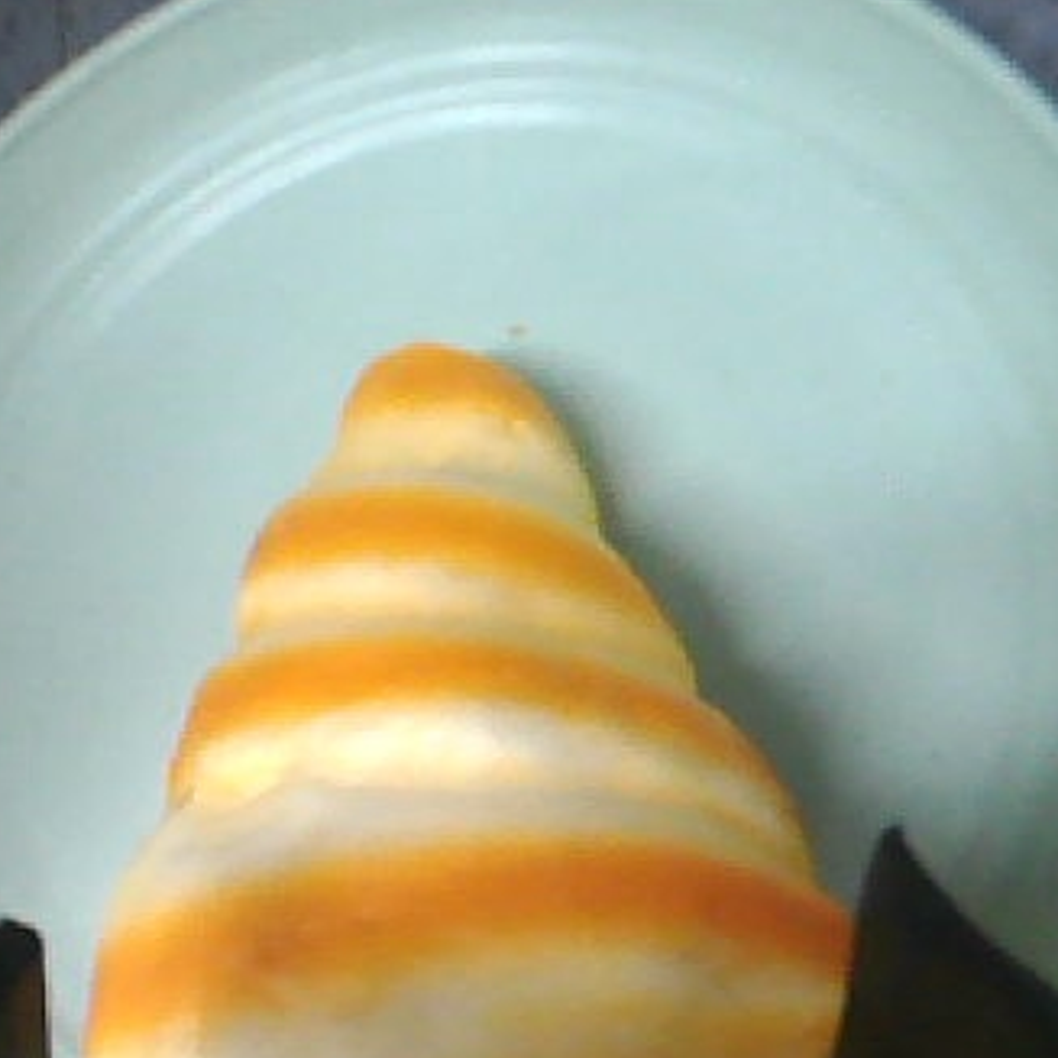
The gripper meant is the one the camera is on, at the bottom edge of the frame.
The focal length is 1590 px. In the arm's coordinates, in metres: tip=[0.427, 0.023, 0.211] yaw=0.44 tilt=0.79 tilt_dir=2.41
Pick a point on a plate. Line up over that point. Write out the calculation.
Plate: at (855, 328)
Where the gripper would land: (564, 1053)
Error right in the picture ≈ 0.029 m
Error up in the picture ≈ 0.095 m
Picture right, in the arm's axes = (cos(yaw), sin(yaw)) = (cos(0.44), sin(0.44)) = (0.905, 0.426)
Picture up, in the arm's axes = (-sin(yaw), cos(yaw)) = (-0.426, 0.905)
Move = error right * picture right + error up * picture up = 0.029 * (0.905, 0.426) + 0.095 * (-0.426, 0.905) = (-0.014, 0.098) m
New position = tip + move = (0.427, 0.023) + (-0.014, 0.098) = (0.413, 0.121) m
Length of the move = sqrt((-0.014)^2 + 0.098^2) = 0.099 m
Lined up before moving (within 0.02 m)? 0.099 >= 0.02, so no
